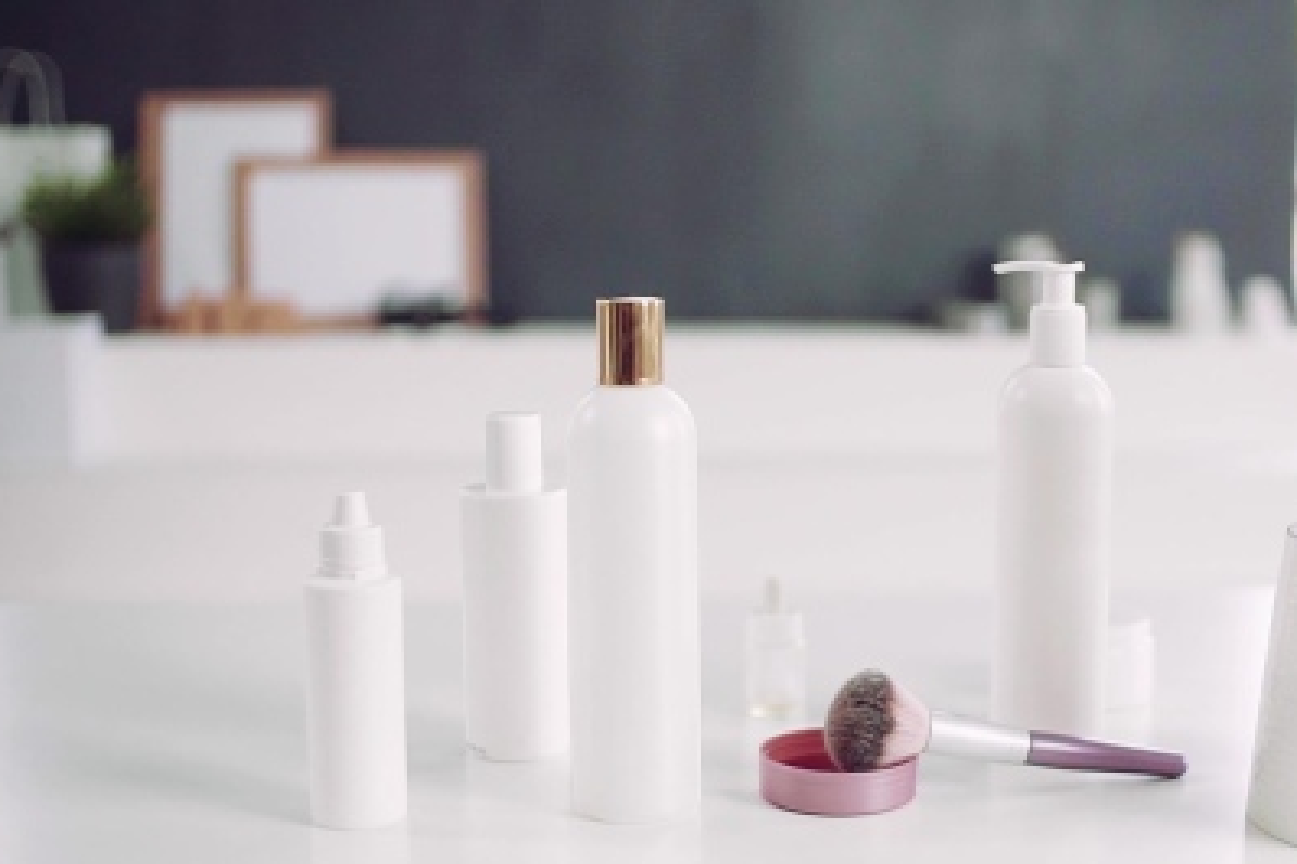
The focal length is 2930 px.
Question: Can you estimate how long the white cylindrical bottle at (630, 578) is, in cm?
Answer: about 19.9 cm

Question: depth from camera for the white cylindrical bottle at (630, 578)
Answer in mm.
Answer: about 1116 mm

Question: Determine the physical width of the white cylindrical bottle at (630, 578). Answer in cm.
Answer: about 4.7 cm

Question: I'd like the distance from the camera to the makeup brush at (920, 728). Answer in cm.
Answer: about 116.6 cm

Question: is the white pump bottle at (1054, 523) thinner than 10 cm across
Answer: yes

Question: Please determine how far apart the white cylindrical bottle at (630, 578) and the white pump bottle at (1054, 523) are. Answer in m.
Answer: about 0.218 m

